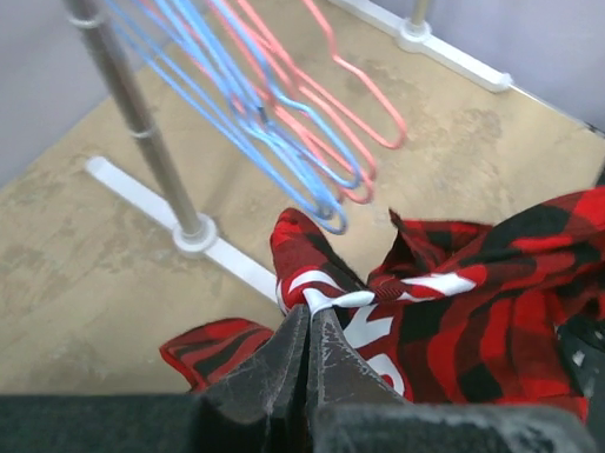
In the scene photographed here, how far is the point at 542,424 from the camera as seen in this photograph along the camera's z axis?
31 mm

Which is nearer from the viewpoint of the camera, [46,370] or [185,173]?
[46,370]

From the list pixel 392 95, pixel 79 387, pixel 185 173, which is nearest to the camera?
pixel 79 387

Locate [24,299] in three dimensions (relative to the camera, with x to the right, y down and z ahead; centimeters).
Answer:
(-35.0, 9.2, 59.9)

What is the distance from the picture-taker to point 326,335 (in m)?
0.109

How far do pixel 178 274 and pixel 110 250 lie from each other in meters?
0.099

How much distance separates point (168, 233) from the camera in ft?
2.097

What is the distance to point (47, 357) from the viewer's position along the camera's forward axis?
22.44 inches

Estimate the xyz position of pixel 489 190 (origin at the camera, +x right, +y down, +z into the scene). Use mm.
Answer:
(286, -56, 681)

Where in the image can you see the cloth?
[473, 291]

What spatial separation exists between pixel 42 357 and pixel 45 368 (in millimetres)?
15

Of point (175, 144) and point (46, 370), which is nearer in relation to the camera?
point (46, 370)

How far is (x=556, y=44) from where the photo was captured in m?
0.714

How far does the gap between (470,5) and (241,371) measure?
33.06 inches

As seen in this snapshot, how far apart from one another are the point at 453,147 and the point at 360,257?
244mm

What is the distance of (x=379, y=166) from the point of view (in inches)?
27.29

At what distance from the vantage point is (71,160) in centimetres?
68.3

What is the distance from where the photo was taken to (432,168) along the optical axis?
0.694 metres
